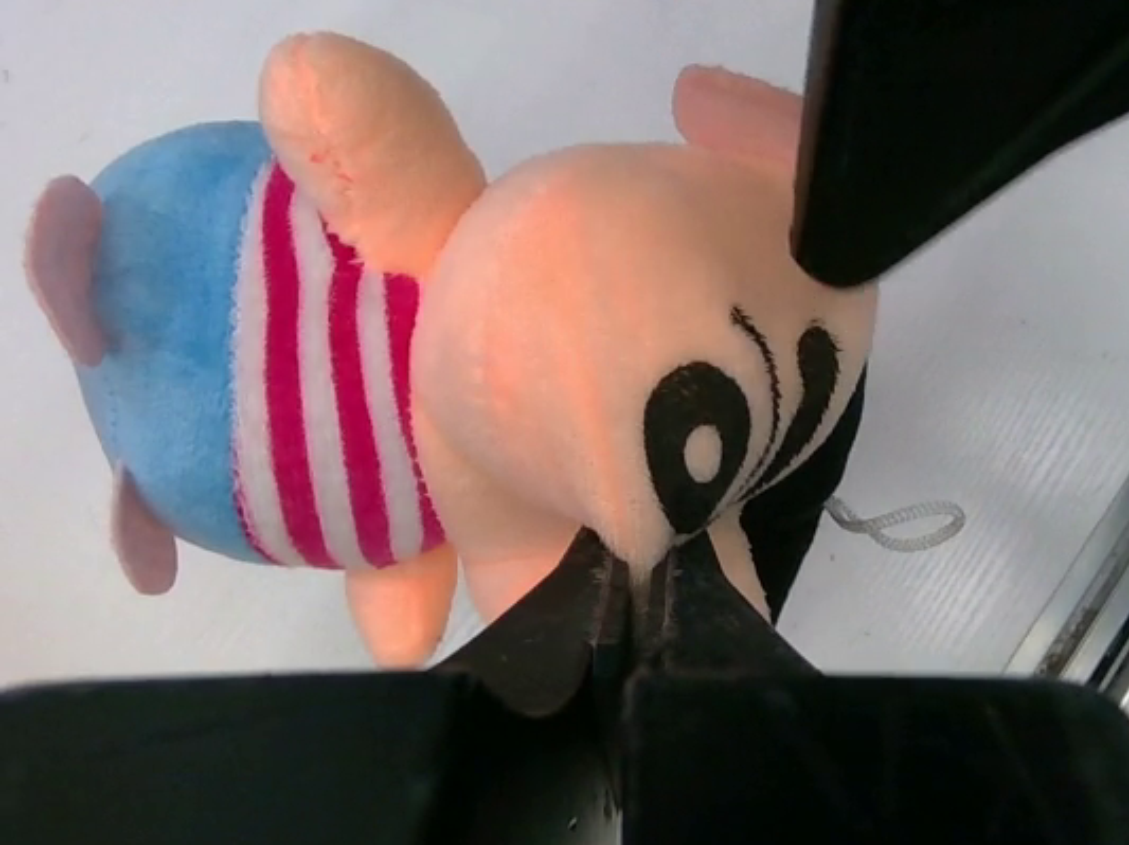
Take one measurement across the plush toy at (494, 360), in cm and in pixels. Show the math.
Physical size: about 12.8 cm
Opposite edges: (50, 321), (858, 393)
Size in the image = sqrt((858 - 50)^2 + (393 - 321)^2) = 811 px
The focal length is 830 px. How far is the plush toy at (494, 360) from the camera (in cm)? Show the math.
Depth = focal length * physical size / size in the image = 830 * 12.8 / 811 = 13.1 cm
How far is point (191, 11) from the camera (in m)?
0.373
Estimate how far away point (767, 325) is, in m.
0.114
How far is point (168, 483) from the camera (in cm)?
14.1
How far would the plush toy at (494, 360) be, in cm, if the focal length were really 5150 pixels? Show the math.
Depth = focal length * physical size / size in the image = 5150 * 12.8 / 811 = 81.3 cm
